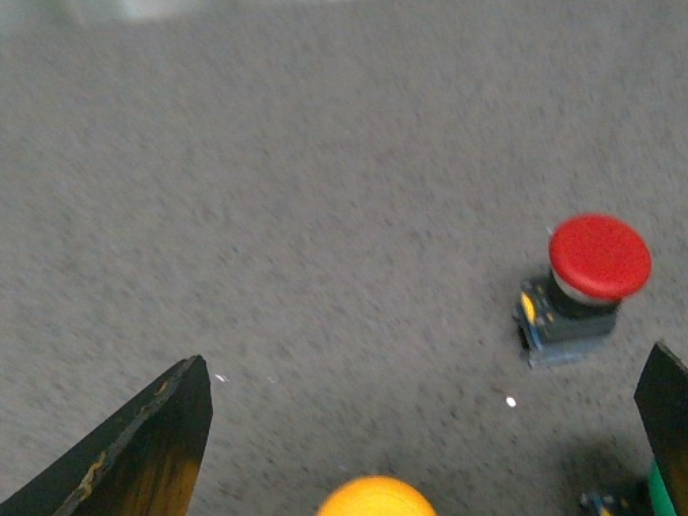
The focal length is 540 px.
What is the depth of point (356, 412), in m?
0.248
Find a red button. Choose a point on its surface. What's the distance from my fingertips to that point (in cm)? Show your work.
Where the fingertips would meet: pixel (420, 353), depth ≈ 10.2 cm
Red button: pixel (600, 254), depth ≈ 20.4 cm
Ahead = object depth − fingertip depth = 20.4 − 10.2 = 10.2 cm
Right of the fingertips ≈ 7.8 cm
Down from the fingertips ≈ -1.9 cm
Straight-line distance = √(ahead² + right² + down²) = √(10.2² + 7.8² + (-1.9)²) = 13.0 cm
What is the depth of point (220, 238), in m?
0.309
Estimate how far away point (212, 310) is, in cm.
28.1
